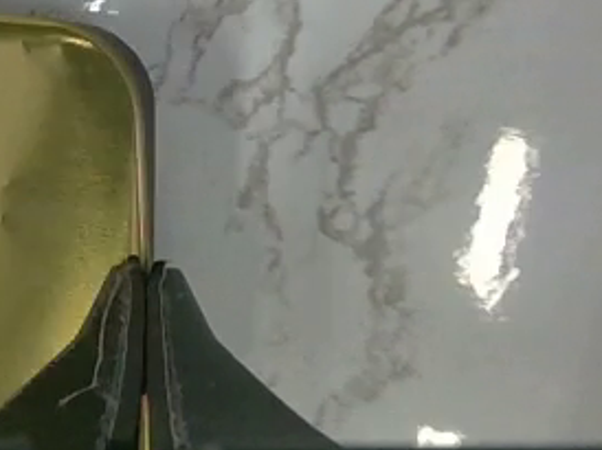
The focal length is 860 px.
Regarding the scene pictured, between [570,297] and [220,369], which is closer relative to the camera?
[220,369]

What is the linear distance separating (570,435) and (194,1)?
0.365 feet

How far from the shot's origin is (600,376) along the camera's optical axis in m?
0.176

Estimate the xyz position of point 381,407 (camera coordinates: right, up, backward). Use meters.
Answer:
(0.015, -0.036, -0.180)

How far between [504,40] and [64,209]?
3.51 inches

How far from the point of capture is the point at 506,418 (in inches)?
7.05

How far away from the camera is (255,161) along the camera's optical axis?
0.168m

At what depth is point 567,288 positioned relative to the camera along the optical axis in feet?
0.565

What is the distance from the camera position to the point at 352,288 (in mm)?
174

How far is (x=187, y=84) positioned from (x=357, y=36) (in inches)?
1.31

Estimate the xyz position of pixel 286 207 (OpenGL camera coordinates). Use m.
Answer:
(-0.003, 0.004, -0.170)

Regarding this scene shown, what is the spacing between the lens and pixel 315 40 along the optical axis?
16.2cm

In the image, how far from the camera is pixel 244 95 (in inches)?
6.51

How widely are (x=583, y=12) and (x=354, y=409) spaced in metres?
0.087

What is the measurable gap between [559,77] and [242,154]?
0.194 ft

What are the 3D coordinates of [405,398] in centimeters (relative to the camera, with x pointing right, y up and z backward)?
(2.0, -3.4, -17.9)

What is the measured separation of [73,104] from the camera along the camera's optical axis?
0.162 m

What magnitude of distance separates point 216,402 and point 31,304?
97 millimetres

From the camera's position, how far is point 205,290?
175 mm

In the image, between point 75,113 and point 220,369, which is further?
point 75,113

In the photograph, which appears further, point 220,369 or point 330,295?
point 330,295
